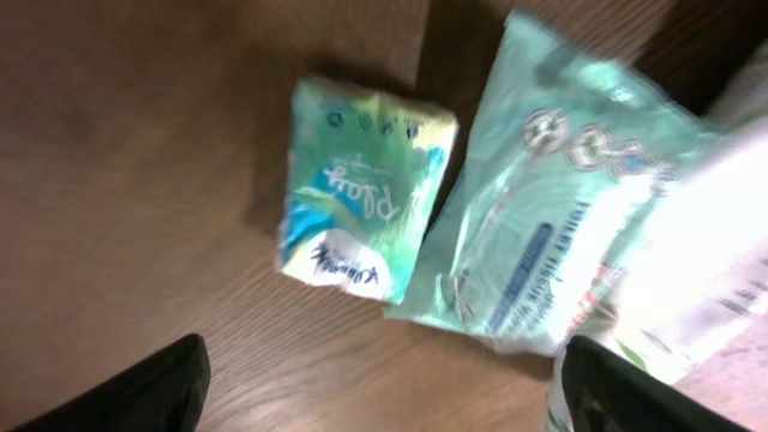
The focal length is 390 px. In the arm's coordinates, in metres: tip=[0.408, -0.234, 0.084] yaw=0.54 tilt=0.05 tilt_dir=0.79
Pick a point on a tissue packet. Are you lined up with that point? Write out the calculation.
Tissue packet: at (372, 143)
Going straight down, the gripper lands at: (375, 260)
Gap right in the image: about -0.001 m
Gap up in the image: about 0.040 m
Image right, in the arm's axes = (cos(yaw), sin(yaw)) = (cos(0.54), sin(0.54)) = (0.858, 0.514)
Image up, in the arm's axes = (-sin(yaw), cos(yaw)) = (-0.514, 0.858)
Move = gap right * image right + gap up * image up = -0.001 * (0.858, 0.514) + 0.040 * (-0.514, 0.858) = (-0.021, 0.034) m
Goal = tip + move = (0.408, -0.234) + (-0.021, 0.034) = (0.387, -0.200) m
Length of the move = sqrt((-0.021)^2 + 0.034^2) = 0.040 m
Lined up (within 0.02 m)? 0.040 >= 0.02, so no
